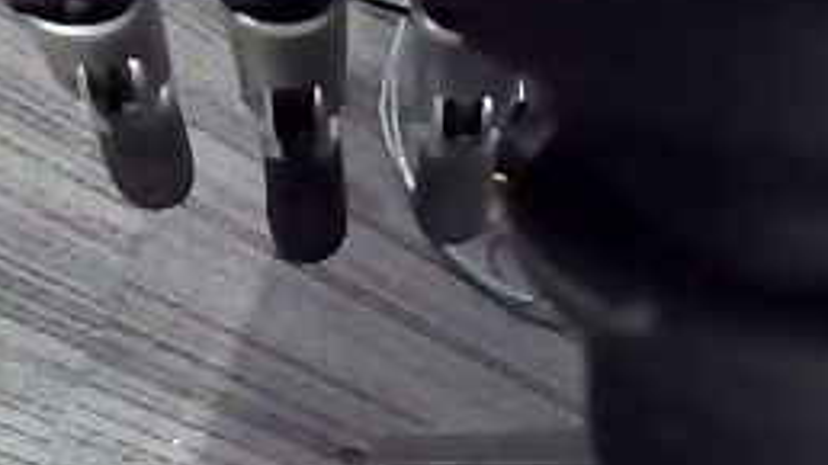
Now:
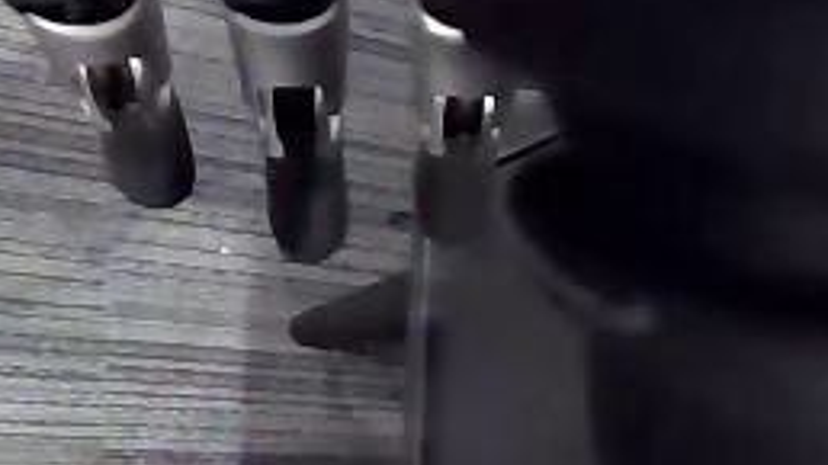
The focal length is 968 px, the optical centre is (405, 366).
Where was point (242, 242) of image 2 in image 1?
[194, 437]
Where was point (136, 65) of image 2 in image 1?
on the gripper
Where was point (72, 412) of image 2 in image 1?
out of view
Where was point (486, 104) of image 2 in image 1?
on the gripper
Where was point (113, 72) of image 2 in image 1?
on the gripper
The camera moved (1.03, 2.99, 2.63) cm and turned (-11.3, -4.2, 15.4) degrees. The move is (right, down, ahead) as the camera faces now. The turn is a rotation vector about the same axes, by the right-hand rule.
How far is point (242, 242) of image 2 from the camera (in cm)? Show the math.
Same point in image 1: (194, 437)
Lens distortion: small
Corrected for the turn = (194, 437) rotated by (11.3, 4.2, -15.4) degrees = (267, 291)
Shift in y = 291 - 242 = 49 px
Pixels from centre = 291 - 366 = -75 px
Depth = (focal length * move down - pixels from centre * move ahead) / shift = (968 * 2.99 - (-75) * 2.63) / 49 = (2894.32 - (-197.25)) / 49 = 3091.57 / 49 = 63.1 cm
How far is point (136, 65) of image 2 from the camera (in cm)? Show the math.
Same point in image 1: it moves with the camera, so can't triangulate
Depth by eye ≈ 15.6 cm
